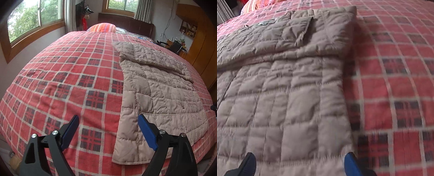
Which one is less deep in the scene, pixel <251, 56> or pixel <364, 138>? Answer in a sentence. Pixel <364, 138> is nearer.
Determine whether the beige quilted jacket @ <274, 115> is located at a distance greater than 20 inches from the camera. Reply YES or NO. NO
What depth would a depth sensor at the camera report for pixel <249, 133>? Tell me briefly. 8.9 inches or so.
